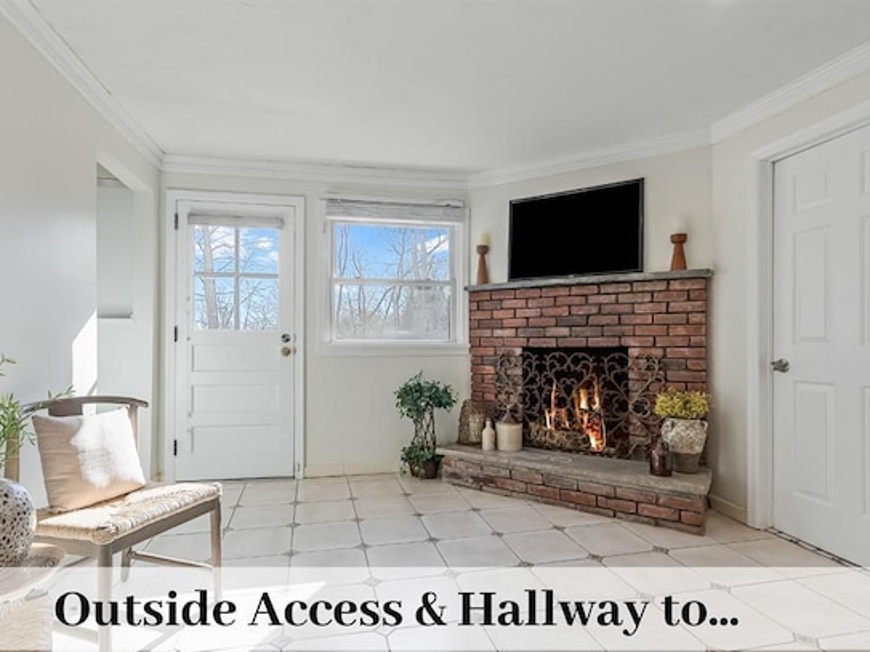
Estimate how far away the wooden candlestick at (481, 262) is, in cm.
378.9
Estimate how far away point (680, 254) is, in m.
3.10
